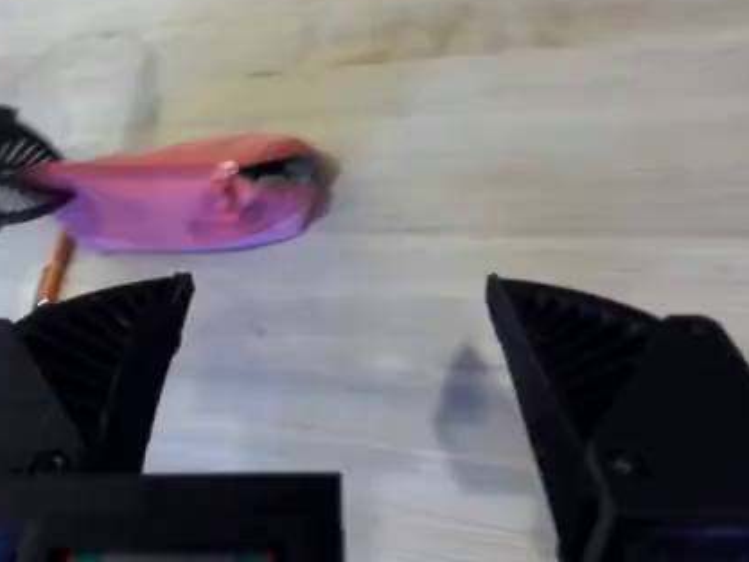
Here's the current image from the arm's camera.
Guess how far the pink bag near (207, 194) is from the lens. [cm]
43.0 centimeters
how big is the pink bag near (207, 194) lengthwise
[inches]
8.0 inches
